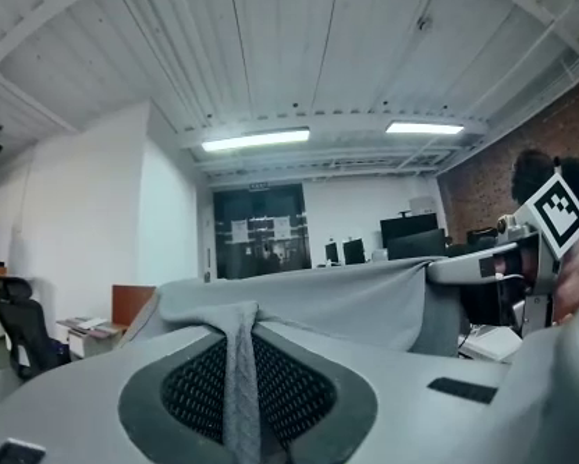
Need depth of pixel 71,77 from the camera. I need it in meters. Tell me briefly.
Pixel 71,77 has a depth from the camera of 0.97 m.
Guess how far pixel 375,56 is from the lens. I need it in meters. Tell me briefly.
Pixel 375,56 has a depth from the camera of 1.66 m.
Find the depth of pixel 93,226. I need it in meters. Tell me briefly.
The range from the camera to pixel 93,226 is 1.41 m.
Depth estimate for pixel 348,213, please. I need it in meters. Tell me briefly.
The camera is separated from pixel 348,213 by 4.34 m.
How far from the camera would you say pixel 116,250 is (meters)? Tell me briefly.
The distance from the camera to pixel 116,250 is 1.42 m.
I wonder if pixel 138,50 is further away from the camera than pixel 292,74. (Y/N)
N.
